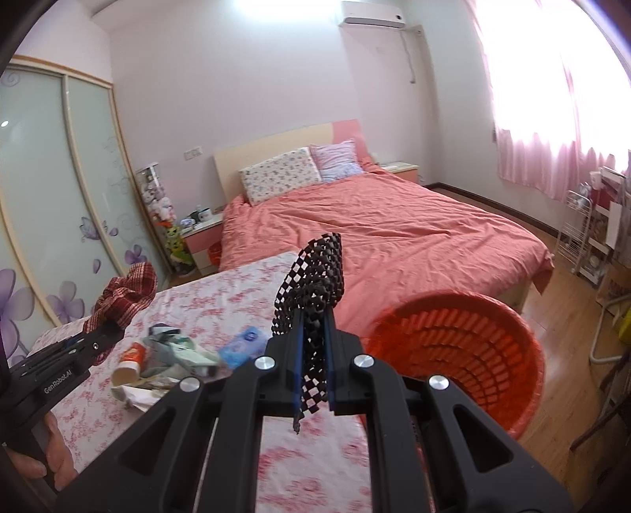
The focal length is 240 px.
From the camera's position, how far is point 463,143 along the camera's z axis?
217.9 cm

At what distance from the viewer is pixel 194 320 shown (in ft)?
1.37

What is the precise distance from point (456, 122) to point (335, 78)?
1.47 m

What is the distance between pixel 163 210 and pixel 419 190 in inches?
86.04

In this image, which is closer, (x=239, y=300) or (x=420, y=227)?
(x=239, y=300)

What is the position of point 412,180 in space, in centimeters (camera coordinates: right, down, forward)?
(103.0, -81.0, 229.2)

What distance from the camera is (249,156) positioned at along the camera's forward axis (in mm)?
2069

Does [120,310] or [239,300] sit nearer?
[120,310]

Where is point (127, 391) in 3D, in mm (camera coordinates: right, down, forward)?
(-234, 168, 202)

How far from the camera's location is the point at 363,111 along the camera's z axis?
224.4cm

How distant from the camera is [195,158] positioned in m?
2.00

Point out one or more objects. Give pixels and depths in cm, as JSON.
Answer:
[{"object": "red-and-white paper cup", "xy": [128, 365], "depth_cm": 26.1}, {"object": "blue packet", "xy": [245, 343], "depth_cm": 32.1}, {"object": "orange basket bin", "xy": [473, 355], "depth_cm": 35.1}, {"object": "nightstand", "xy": [201, 233], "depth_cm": 195.3}, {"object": "salmon cover", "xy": [375, 229], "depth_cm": 117.4}]

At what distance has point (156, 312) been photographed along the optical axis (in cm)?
46.6

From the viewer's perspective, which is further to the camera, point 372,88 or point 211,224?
point 372,88

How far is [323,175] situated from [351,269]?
1456 mm

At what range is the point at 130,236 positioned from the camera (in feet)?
5.46

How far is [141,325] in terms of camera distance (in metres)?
0.43

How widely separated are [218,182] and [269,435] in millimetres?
2343
